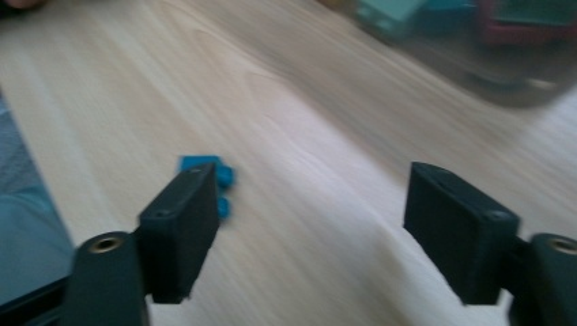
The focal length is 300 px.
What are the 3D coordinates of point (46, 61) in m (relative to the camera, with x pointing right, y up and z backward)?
(-0.173, 0.073, -0.211)

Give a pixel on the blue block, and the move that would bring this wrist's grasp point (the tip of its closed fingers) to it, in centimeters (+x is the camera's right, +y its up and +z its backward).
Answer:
[225,178], offset (-3.8, -0.1, -2.6)

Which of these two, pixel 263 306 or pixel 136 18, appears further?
pixel 136 18

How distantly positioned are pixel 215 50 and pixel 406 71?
0.386ft

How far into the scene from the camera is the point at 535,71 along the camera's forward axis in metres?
0.152

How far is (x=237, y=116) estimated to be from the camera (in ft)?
0.542

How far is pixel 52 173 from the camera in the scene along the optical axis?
0.166 meters

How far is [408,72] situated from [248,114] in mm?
92

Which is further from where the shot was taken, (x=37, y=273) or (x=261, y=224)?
(x=37, y=273)

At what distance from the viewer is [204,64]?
7.37 inches

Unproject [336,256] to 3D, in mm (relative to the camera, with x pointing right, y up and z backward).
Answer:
(21, -40, -126)

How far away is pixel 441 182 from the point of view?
0.081 m

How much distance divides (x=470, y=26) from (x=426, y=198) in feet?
0.461

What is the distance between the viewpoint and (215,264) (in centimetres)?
13.1

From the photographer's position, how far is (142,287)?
0.056 metres

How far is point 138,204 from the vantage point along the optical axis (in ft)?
0.490

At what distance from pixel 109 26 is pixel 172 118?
0.111 metres
